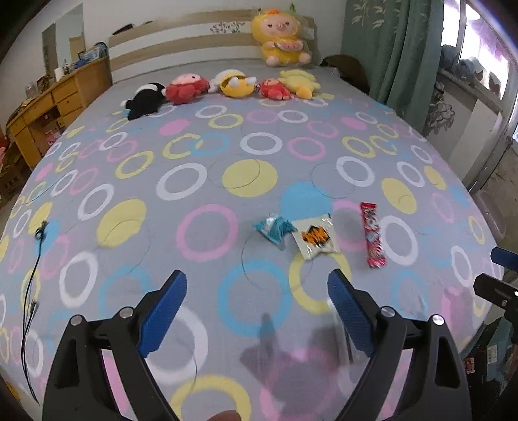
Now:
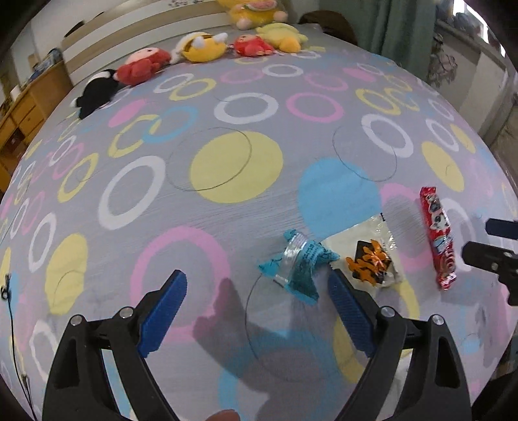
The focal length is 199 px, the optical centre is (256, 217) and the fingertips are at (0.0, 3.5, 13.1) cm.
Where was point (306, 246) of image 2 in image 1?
[278, 217]
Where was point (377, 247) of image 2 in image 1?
[321, 229]
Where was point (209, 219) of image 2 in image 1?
[231, 203]
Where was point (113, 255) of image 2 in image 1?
[166, 214]
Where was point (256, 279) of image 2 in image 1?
[251, 233]
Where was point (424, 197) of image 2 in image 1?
[363, 208]
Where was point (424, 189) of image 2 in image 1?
[364, 204]
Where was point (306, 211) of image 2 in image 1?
[283, 206]
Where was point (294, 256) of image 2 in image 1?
[271, 221]
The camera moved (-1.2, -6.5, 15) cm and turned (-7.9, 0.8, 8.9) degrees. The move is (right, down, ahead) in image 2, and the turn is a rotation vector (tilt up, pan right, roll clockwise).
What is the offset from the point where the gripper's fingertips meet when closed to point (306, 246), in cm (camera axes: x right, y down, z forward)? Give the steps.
Match in image 1: (278, 217)
Lens distortion: small
Without the rotation = (278, 217) rotated by (7.9, -0.8, -8.9) degrees = (273, 186)
Disparity in y = 186 - 246 = -60 px
Pixels from centre = 186 - 217 = -31 px
Depth = (focal length × move down - pixels from centre × move ahead) / disparity = (199 × (-6.5) - (-31) × 15) / (-60) = (-1293.5 - (-465)) / (-60) = -828.5 / (-60) = 13.8 cm
Right of the camera = (x - centre x) × depth / focal length = (306 - 256) × 13.8 / 199 = 3.5 cm
Down from the camera = (y - centre y) × depth / focal length = (246 - 217) × 13.8 / 199 = 2.0 cm
From the fingertips = (right, down, depth) - fingertips = (3.5, 2.0, 13.8) - (0.0, 3.5, 13.1) = (3.5, -1.5, 0.7) cm
Between the fingers? maybe
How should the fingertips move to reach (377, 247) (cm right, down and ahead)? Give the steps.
Match in image 1: (321, 229)
Lens distortion: too large to triangulate
Depth ≈ 15.3 cm
Right of the camera ≈ 10.8 cm
Down from the camera ≈ 2.7 cm
From the fingertips = (right, down, depth) - fingertips = (10.8, 2.7, 15.3) - (0.0, 3.5, 13.1) = (10.8, -0.8, 2.2) cm
Between the fingers? no
